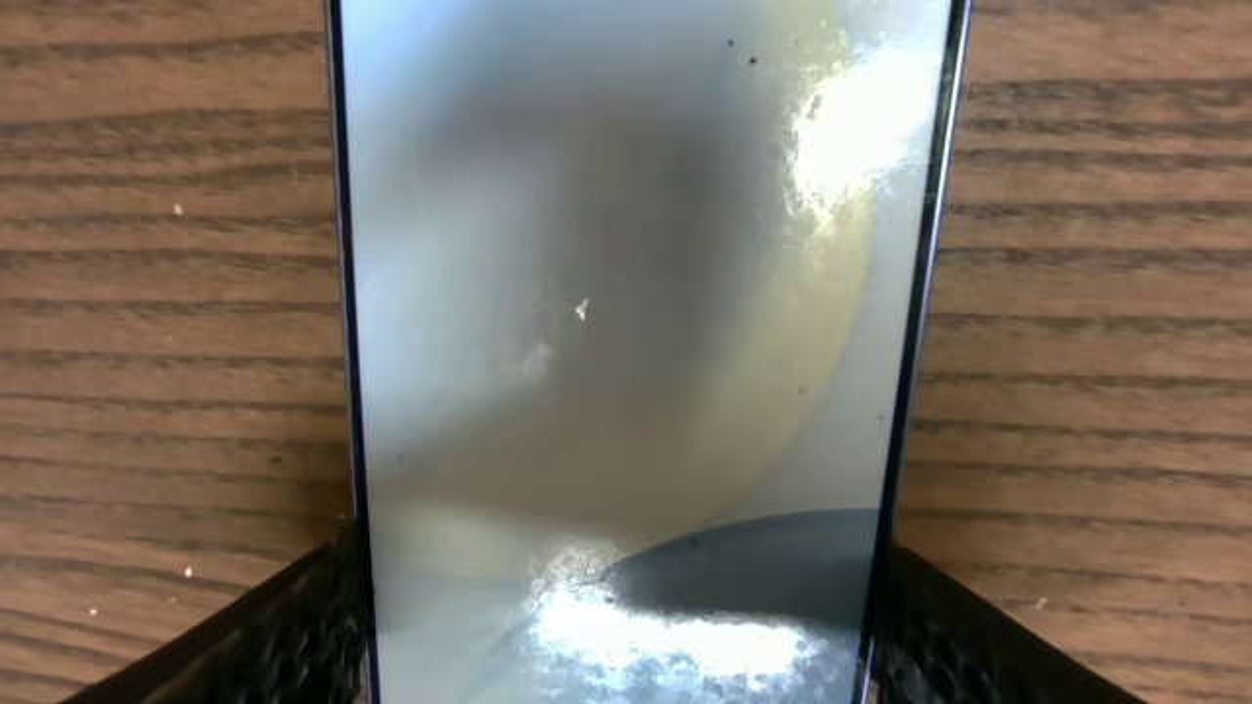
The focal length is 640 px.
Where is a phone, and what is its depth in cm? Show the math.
Pixel: (626, 294)
Endpoints: (351, 351), (918, 351)
Apparent span = 918 - 351 = 567 px
Physical span ≈ 8.0 cm
Depth = focal length × physical span / apparent span = 640 × 8.0 / 567 = 9.0 cm
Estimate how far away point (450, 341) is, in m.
0.089
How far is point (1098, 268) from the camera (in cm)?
8.5
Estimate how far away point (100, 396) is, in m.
0.097
